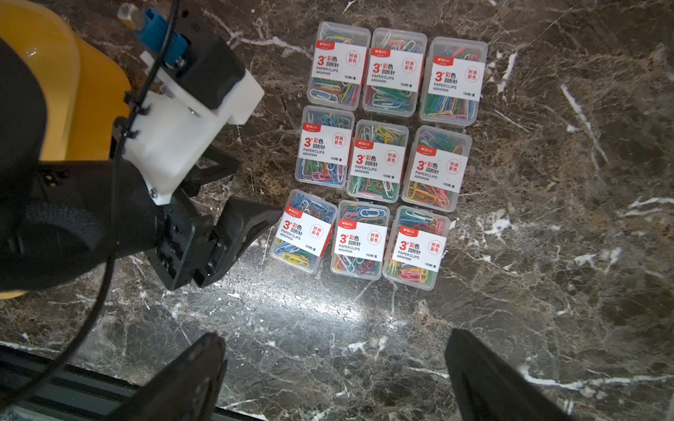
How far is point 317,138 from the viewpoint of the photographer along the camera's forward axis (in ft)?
0.747

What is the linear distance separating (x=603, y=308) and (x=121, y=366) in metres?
0.542

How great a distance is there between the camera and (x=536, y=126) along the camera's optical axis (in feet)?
0.779

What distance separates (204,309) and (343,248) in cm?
17.9

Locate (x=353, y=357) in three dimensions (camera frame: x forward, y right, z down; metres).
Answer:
(0.263, 0.019, 0.155)

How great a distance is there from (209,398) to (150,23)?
0.149 m

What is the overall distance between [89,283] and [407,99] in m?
0.407

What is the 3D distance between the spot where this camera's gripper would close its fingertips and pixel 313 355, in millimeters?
201

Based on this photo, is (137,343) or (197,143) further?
(137,343)

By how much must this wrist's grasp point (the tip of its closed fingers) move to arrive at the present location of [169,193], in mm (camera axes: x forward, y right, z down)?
(48, -102, -59)

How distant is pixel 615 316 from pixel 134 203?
0.430m

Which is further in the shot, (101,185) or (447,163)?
(447,163)

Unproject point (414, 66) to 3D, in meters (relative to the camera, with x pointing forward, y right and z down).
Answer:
(0.219, 0.073, -0.123)

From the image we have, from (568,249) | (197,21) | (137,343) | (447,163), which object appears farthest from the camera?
(137,343)

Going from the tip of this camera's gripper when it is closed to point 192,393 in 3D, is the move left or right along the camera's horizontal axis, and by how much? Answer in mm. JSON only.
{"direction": "left", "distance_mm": 48}

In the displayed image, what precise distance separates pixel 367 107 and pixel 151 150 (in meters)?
0.177

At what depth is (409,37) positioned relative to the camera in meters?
0.219

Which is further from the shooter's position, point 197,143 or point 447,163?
point 447,163

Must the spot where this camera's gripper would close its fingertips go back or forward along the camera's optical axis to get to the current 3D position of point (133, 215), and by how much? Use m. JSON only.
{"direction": "forward", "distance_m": 0.039}

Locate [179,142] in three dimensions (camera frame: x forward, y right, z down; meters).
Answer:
(0.138, -0.092, -0.036)

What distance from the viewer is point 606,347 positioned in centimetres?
24.4

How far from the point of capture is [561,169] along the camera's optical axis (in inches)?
9.37

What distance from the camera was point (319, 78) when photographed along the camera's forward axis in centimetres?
22.6

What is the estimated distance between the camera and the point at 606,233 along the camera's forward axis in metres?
0.238

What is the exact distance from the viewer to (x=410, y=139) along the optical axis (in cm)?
23.3

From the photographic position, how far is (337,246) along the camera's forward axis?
23.3 cm

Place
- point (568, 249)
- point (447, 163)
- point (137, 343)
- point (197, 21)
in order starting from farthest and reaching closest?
point (137, 343) > point (568, 249) > point (447, 163) > point (197, 21)
